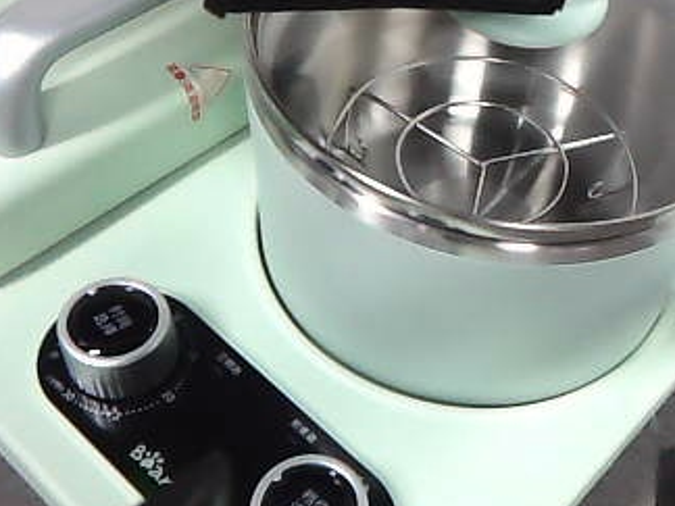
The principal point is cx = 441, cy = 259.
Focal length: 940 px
Suppose the fingertips of the gripper sit at the origin. Along the camera axes, x forward, y left, z up, where is the lid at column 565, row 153, in millimeters?
213, -43, 68
